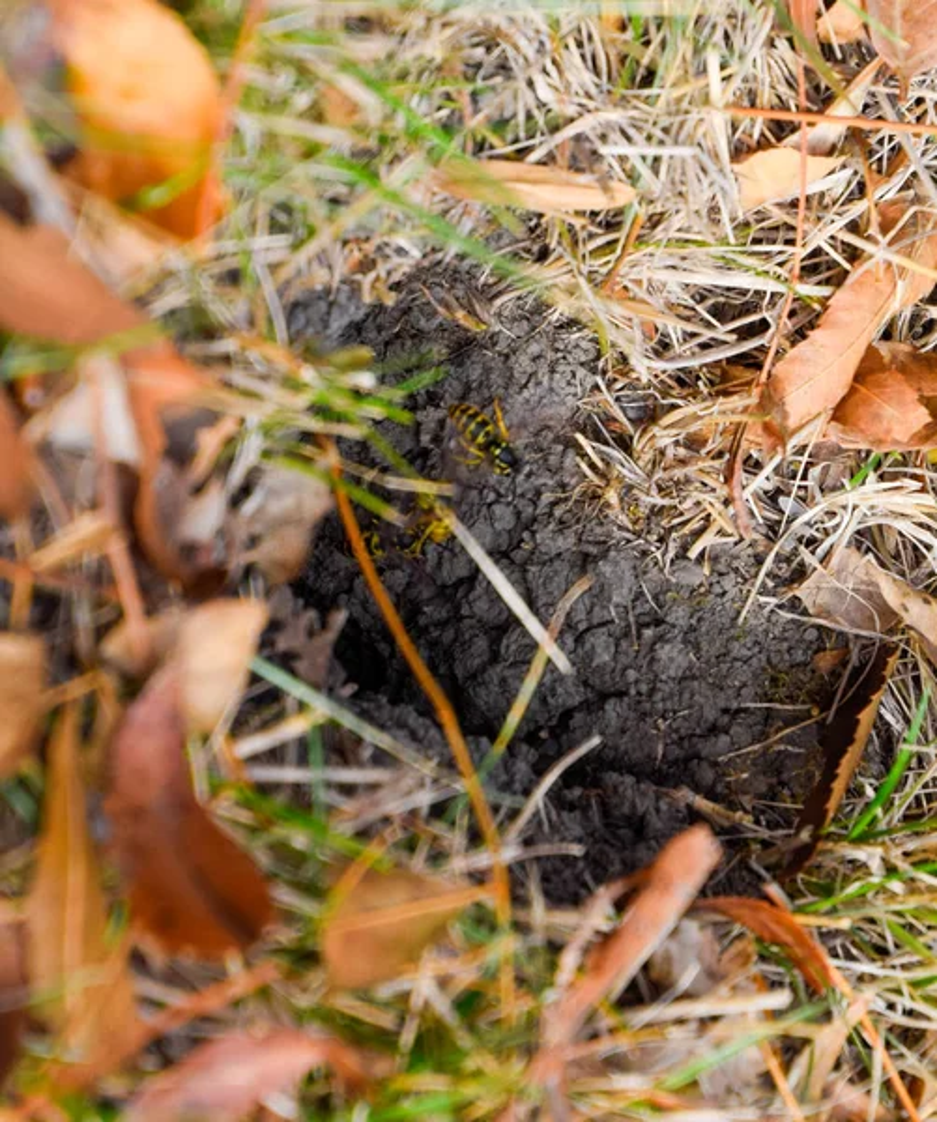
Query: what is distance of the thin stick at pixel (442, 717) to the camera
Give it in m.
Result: Approximately 0.239 metres
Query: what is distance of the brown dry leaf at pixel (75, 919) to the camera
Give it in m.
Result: Approximately 0.199 metres
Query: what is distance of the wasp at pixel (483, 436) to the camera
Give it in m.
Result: Approximately 0.273 metres
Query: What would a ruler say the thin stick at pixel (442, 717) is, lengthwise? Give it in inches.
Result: Approximately 3.5 inches
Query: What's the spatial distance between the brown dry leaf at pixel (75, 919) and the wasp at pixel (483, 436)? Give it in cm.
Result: Approximately 11.6 centimetres
